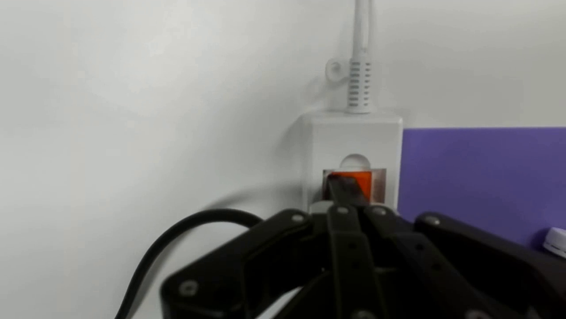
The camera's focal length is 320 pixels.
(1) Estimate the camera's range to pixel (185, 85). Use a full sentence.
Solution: Measured from the camera, pixel (185, 85) is 18.9 cm away.
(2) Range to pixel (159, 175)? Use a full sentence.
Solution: The range from the camera to pixel (159, 175) is 20.1 cm.
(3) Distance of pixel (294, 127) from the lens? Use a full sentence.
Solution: Pixel (294, 127) lies at roughly 19.7 cm from the camera.
